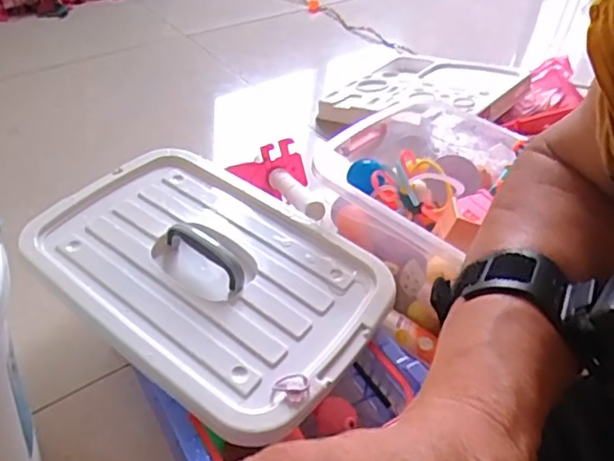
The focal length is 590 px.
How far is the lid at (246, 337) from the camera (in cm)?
68.5
